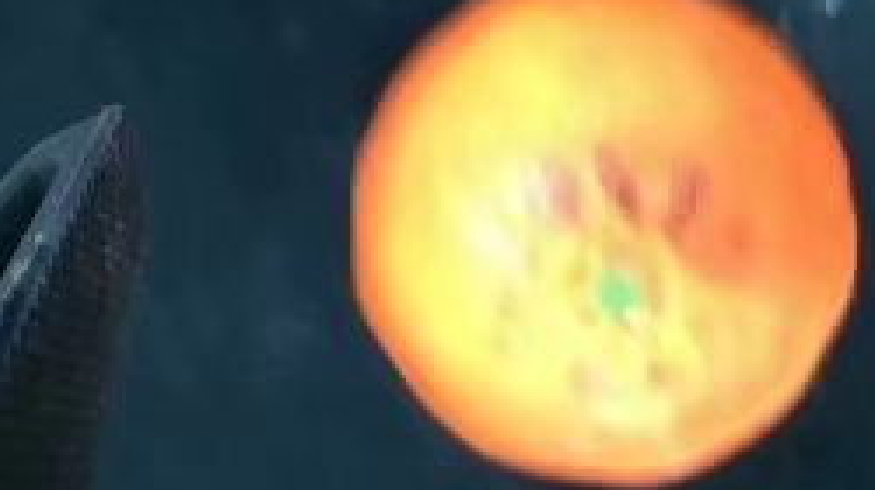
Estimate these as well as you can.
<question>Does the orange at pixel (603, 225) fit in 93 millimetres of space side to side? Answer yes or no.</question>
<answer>Yes.</answer>
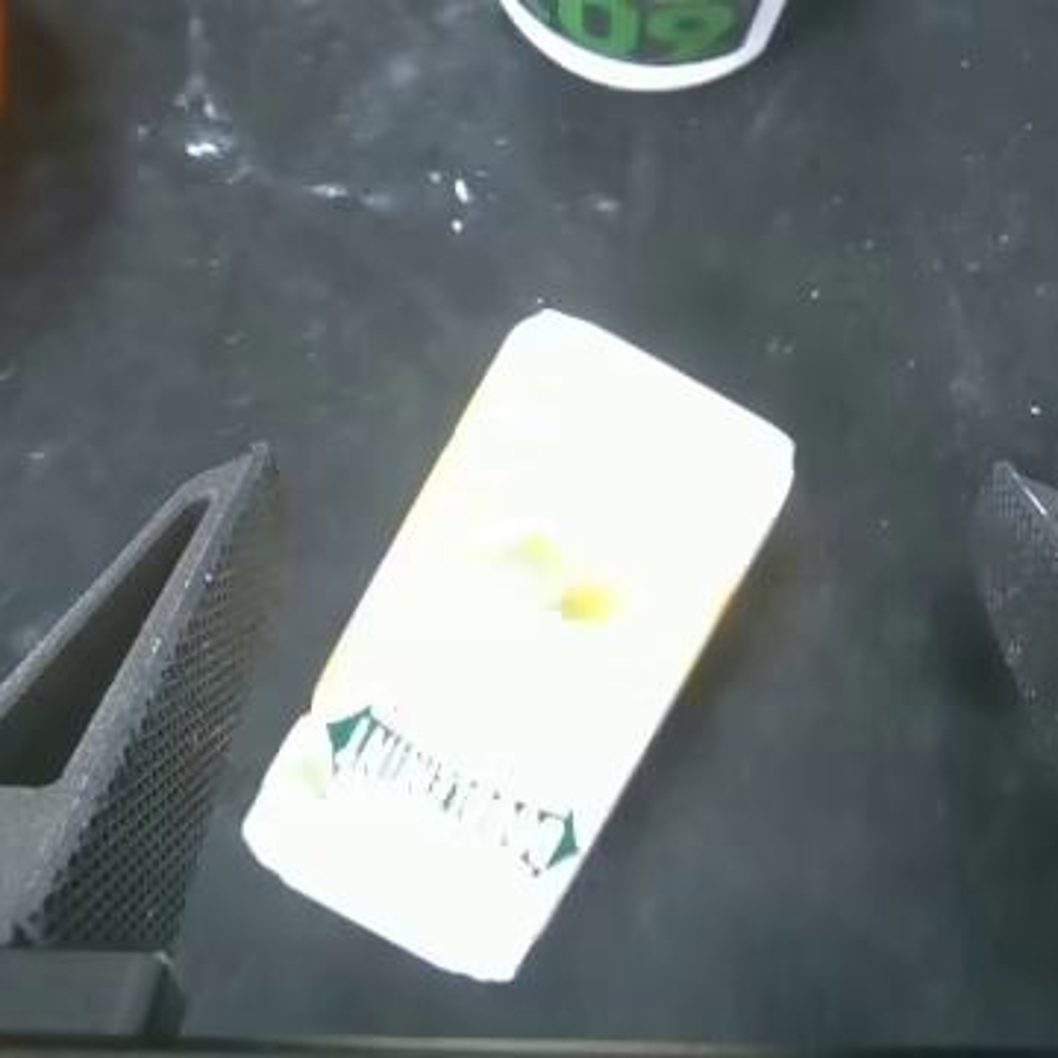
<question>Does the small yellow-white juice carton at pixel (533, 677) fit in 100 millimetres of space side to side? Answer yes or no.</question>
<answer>Yes.</answer>
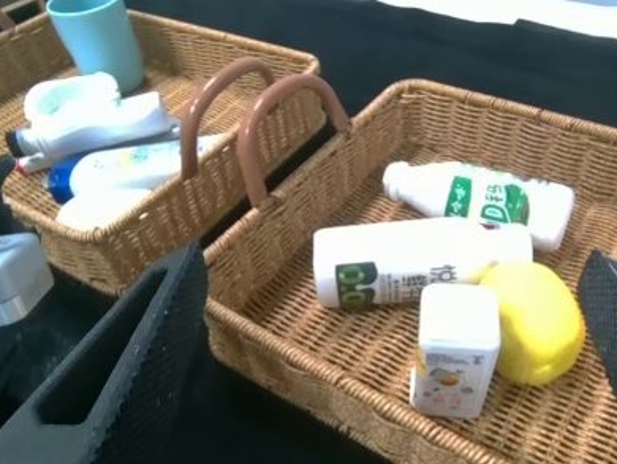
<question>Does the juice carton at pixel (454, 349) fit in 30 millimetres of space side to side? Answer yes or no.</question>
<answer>No.</answer>
